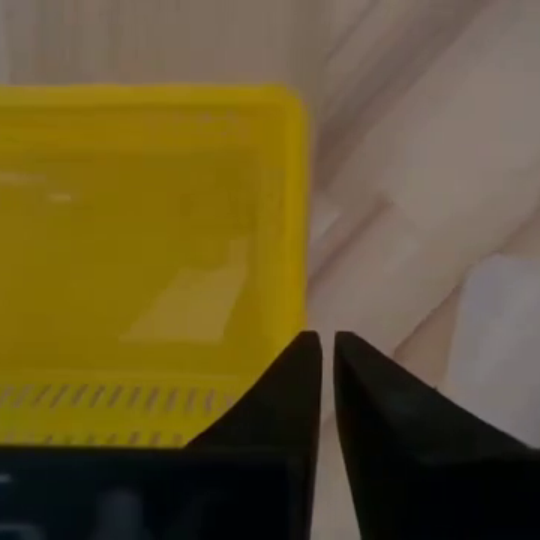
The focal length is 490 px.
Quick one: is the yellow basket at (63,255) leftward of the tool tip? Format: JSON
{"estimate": true}

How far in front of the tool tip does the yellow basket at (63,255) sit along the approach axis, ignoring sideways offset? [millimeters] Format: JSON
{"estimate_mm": 206}

